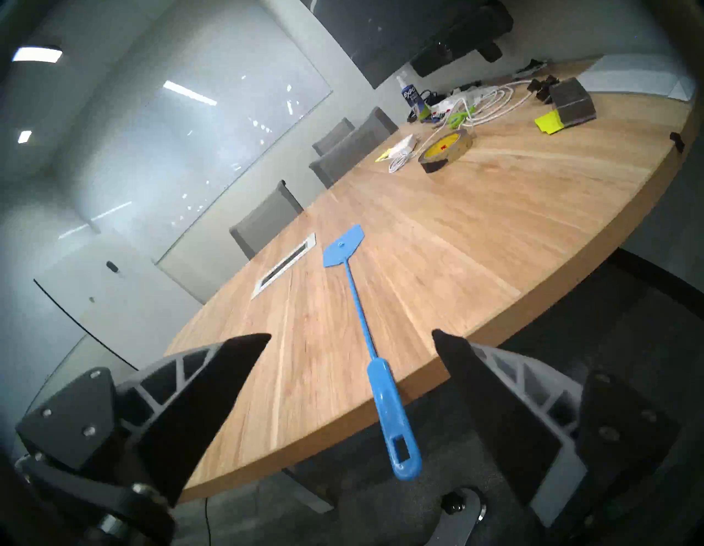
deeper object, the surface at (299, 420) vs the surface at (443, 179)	The surface at (443, 179).
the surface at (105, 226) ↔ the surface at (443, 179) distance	3.698m.
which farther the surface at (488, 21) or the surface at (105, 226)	The surface at (105, 226).
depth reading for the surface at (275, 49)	2.372m.
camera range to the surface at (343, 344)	0.319m.
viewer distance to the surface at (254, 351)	0.100m.
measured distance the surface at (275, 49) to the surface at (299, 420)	3.194m.
